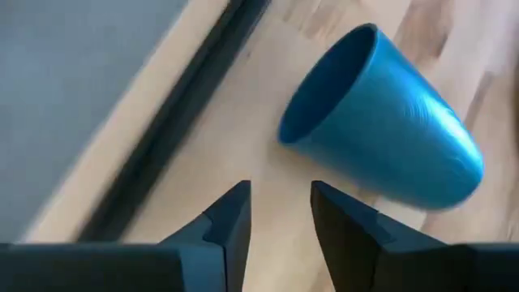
My fingers vs the dark blue cup: how far apart, left to right? No need to be exact. right 0.04m
Depth estimate for the dark blue cup, please. No need to be exact. approximately 0.13m
